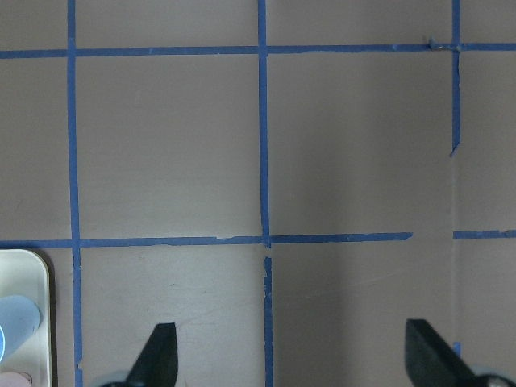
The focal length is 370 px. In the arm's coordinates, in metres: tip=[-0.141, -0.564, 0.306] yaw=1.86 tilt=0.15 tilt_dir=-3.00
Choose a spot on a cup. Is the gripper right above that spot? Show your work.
Cup: pixel (20, 318)
Where the gripper would land: (267, 248)
Gap right in the picture ≈ -0.286 m
Gap up in the picture ≈ -0.069 m
Picture right, in the arm's axes = (cos(yaw), sin(yaw)) = (cos(1.86), sin(1.86)) = (-0.285, 0.958)
Picture up, in the arm's axes = (-sin(yaw), cos(yaw)) = (-0.958, -0.285)
Move = gap right * picture right + gap up * picture up = -0.286 * (-0.285, 0.958) + (-0.069) * (-0.958, -0.285) = (0.148, -0.254) m
New position = tip + move = (-0.141, -0.564) + (0.148, -0.254) = (0.007, -0.818) m
Length of the move = sqrt(0.148^2 + (-0.254)^2) = 0.294 m
Lined up (within 0.02 m)? 0.294 >= 0.02, so no
